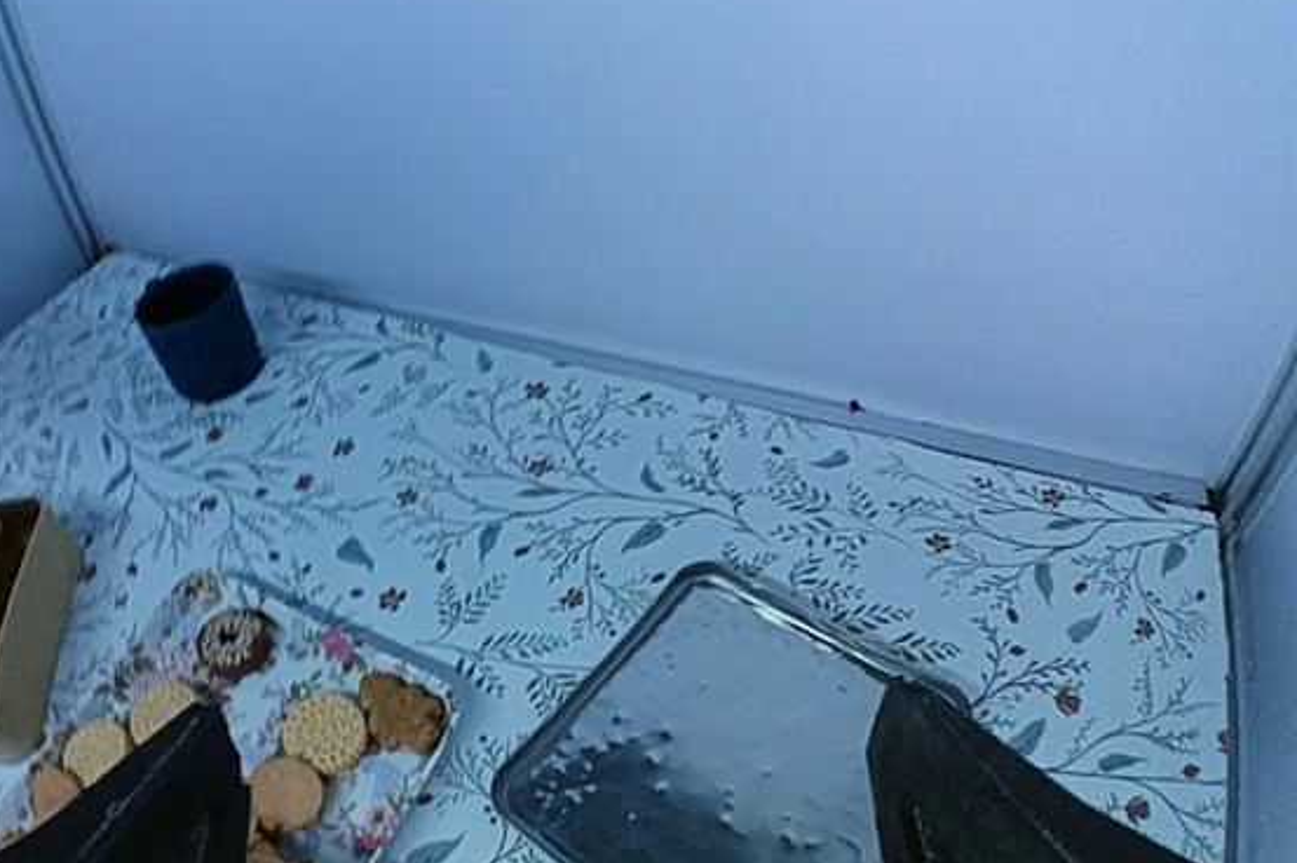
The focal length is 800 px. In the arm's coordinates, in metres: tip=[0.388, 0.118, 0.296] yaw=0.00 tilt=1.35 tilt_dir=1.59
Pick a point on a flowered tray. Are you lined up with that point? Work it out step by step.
Flowered tray: pixel (324, 653)
Spot straight below the gripper: below the picture
Gap right in the picture ≈ -0.163 m
Gap up in the picture ≈ 0.183 m
Picture right, in the arm's axes = (cos(yaw), sin(yaw)) = (cos(0.00), sin(0.00)) = (1.000, 0.000)
Picture up, in the arm's axes = (-sin(yaw), cos(yaw)) = (0.000, 1.000)
Move = gap right × picture right + gap up × picture up = -0.163 × (1.000, 0.000) + 0.183 × (0.000, 1.000) = (-0.163, 0.183) m
Goal = tip + move = (0.388, 0.118) + (-0.163, 0.183) = (0.225, 0.301) m
Length of the move = √((-0.163)² + 0.183²) = 0.245 m
Lined up (within 0.02 m)? 0.245 ≥ 0.02, so no
